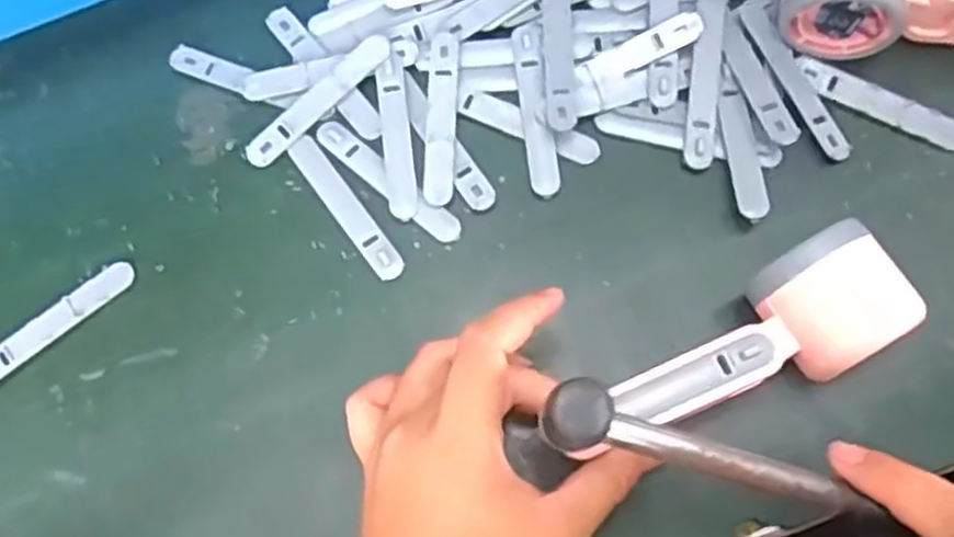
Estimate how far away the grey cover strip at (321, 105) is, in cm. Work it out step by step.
Opposite edges: (250, 163), (386, 38)
Real size: about 9.8 cm
Apparent size = sqrt((386 - 250)^2 + (163 - 38)^2) = 185 px
Focal length: about 830 px
Depth = focal length * real size / apparent size = 830 * 9.8 / 185 = 44.0 cm
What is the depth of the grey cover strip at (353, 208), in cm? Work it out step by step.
Opposite edges: (297, 141), (396, 277)
Real size: about 8.7 cm
Apparent size = sqrt((396 - 297)^2 + (277 - 141)^2) = 168 px
Depth = focal length * real size / apparent size = 830 * 8.7 / 168 = 43.0 cm
